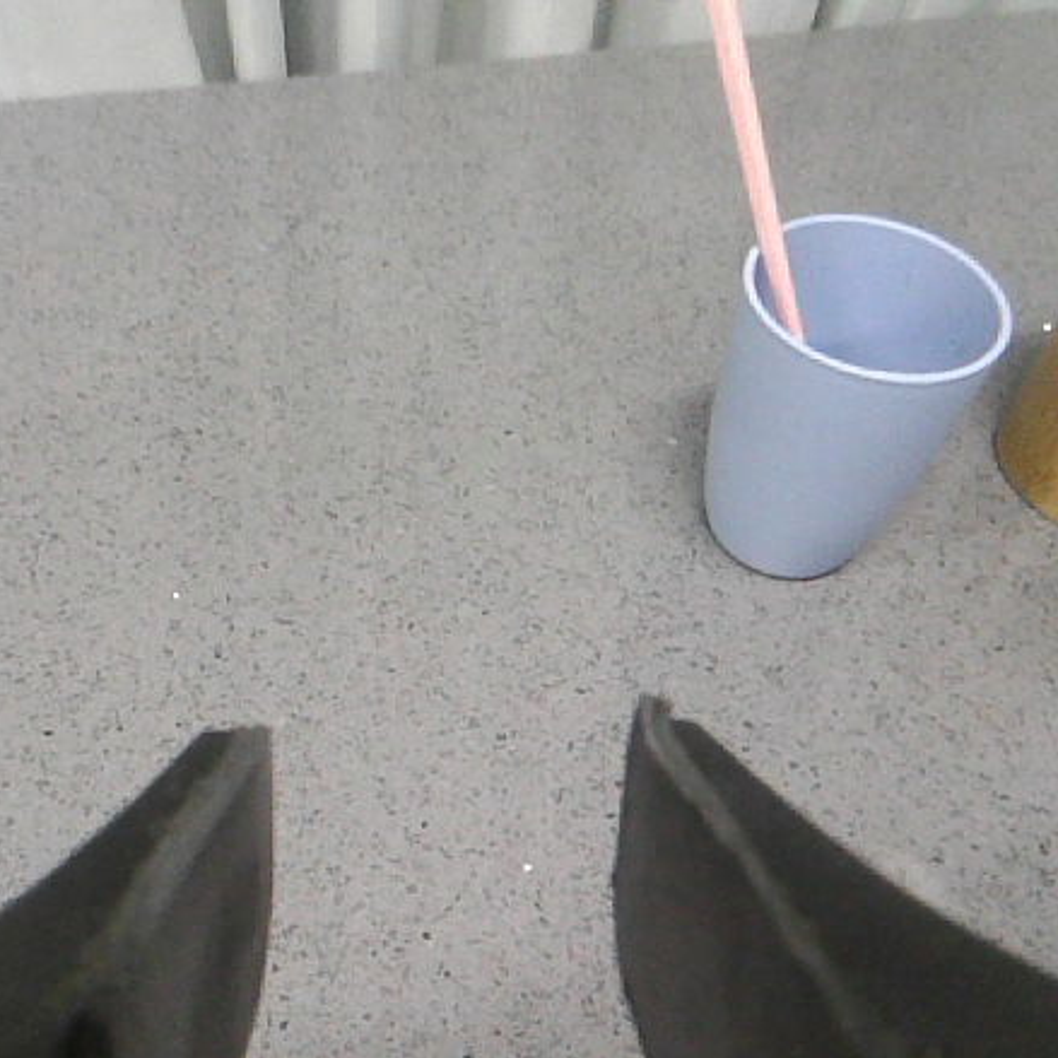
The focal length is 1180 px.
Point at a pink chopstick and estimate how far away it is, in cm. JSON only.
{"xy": [777, 239], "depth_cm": 36.1}
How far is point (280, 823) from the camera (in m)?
0.343
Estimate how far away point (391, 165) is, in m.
0.574
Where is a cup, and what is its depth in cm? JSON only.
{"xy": [832, 422], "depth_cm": 34.3}
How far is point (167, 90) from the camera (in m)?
0.605
